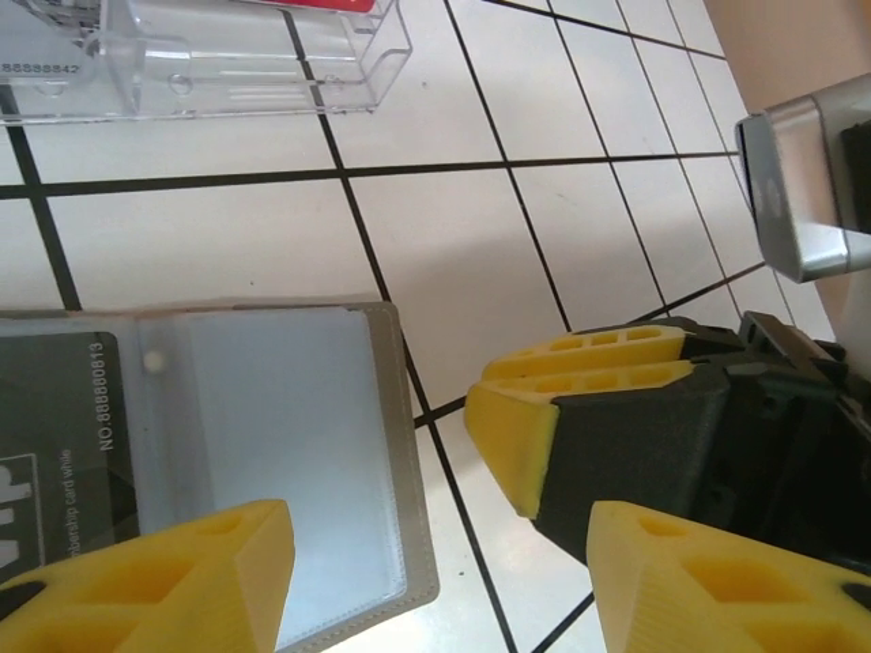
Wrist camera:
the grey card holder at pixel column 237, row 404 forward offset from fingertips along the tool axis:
5.8cm
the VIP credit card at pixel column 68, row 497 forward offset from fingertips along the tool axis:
2.4cm
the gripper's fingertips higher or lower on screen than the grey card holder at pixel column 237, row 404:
lower
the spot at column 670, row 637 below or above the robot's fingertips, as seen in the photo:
below
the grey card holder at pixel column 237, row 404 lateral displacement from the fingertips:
left: 5.7cm
